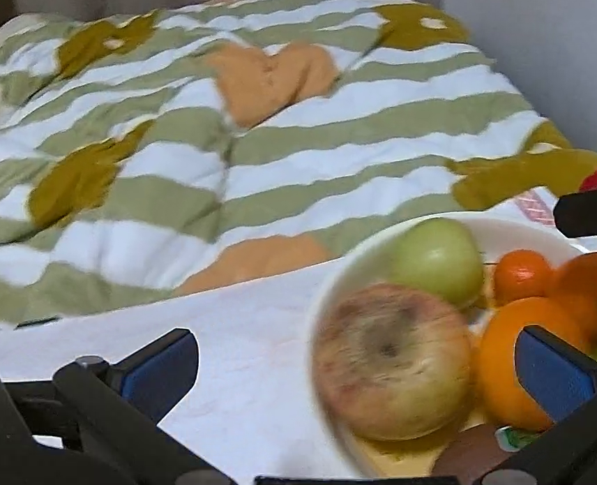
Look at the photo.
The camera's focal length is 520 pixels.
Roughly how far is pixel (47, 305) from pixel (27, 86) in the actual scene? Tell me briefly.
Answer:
About 588 mm, straight-line.
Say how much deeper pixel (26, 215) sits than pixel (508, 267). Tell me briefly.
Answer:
Around 353 mm deeper.
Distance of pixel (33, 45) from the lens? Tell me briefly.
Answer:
About 957 mm.
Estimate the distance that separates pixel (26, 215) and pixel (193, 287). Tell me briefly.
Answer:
Close to 280 mm.
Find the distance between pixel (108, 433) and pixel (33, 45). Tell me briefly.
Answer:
~1124 mm
